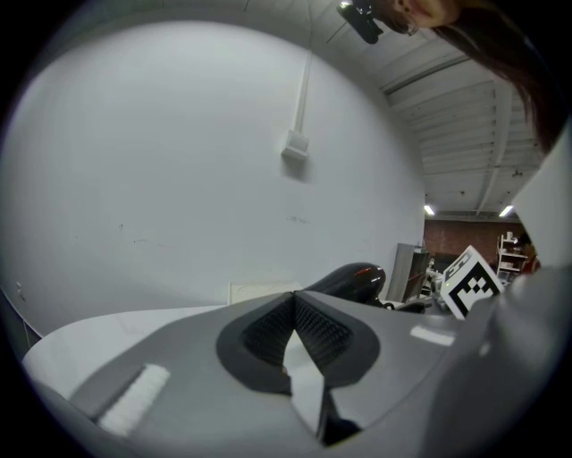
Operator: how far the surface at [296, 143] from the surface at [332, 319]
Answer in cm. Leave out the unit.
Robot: 48.7
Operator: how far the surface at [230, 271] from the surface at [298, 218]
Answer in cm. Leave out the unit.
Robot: 29.2
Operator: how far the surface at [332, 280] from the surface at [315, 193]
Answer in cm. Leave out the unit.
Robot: 38.0
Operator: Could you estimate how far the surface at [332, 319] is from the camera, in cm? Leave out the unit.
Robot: 6.6
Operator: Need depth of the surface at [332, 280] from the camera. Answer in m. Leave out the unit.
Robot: 0.201
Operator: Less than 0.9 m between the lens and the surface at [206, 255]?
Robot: Yes.
